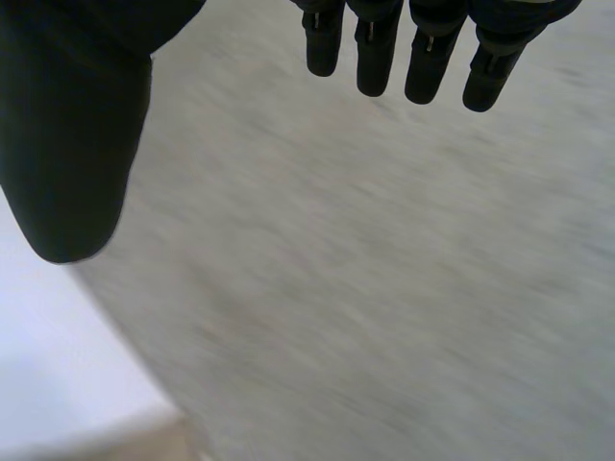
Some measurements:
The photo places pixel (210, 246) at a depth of 60.3 cm.
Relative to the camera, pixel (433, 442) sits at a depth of 57.5 cm.
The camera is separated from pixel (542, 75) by 63.1 cm.
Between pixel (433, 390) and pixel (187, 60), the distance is 66.5 cm.
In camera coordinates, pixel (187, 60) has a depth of 63.2 cm.
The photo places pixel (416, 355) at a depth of 58.7 cm.
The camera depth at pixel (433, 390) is 58.3 cm.
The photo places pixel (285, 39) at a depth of 63.5 cm.
